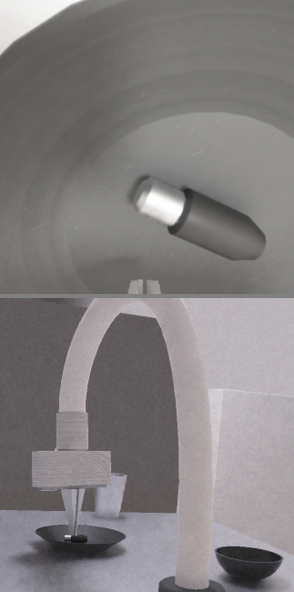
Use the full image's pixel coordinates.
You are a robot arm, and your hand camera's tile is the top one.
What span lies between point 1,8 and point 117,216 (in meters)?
0.071

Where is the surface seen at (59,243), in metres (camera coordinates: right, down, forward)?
(-0.030, 0.033, 0.107)

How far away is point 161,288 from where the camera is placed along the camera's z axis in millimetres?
117

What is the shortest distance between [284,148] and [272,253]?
41 mm

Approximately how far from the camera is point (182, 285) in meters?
0.117

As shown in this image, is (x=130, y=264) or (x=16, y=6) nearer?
(x=16, y=6)

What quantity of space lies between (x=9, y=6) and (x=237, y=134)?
7.4 cm

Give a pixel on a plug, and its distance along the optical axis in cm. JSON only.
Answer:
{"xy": [201, 220], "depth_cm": 8.9}

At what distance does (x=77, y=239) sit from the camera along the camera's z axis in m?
0.108

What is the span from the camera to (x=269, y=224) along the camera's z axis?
107 mm

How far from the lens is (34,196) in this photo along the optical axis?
95 mm

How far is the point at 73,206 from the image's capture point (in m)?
0.103

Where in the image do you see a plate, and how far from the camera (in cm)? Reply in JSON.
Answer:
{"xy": [173, 115], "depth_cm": 9.2}

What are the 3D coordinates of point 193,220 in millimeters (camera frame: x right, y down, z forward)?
(13, 21, 88)

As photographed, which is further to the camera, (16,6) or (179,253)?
(179,253)

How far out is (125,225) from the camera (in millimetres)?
106

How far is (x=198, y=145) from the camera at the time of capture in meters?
0.096

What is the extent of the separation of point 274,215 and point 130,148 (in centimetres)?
5.4
